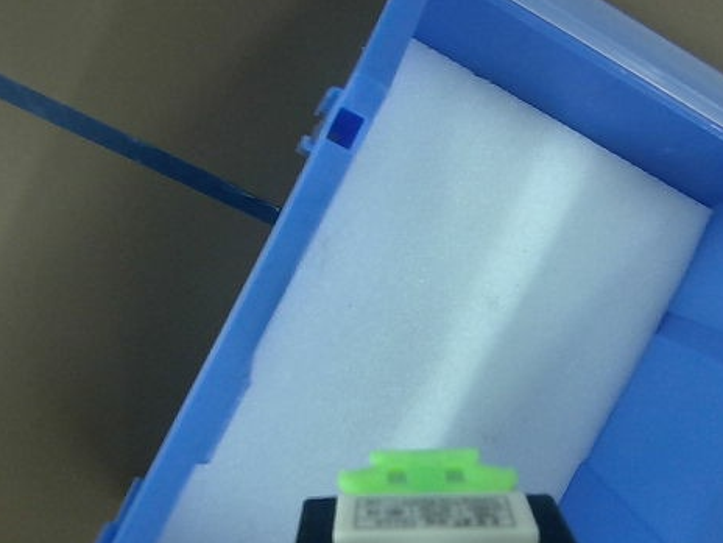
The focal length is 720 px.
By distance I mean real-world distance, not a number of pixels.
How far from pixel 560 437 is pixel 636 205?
0.121 meters

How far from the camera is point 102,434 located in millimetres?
355

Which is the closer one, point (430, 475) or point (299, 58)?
point (430, 475)

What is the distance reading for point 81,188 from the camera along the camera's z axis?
33.9 cm

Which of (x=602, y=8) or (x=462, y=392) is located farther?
(x=462, y=392)

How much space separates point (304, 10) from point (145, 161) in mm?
103

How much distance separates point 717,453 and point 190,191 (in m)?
0.258

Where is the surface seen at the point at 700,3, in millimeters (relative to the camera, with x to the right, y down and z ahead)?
(171, -135, 360)

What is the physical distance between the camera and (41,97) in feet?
1.089

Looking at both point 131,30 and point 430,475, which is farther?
point 131,30

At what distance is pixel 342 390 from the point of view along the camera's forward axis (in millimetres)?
343

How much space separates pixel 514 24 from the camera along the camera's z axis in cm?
29.0

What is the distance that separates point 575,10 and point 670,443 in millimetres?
190

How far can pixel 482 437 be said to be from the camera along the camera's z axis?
0.354 m

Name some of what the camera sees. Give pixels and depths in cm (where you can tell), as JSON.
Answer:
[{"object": "blue bin", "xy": [385, 100]}, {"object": "button", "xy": [430, 521], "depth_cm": 13.9}]

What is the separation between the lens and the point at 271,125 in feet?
1.131

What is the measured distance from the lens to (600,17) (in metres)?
0.296

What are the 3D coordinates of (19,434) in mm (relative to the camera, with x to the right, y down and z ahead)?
(-165, 79, 351)
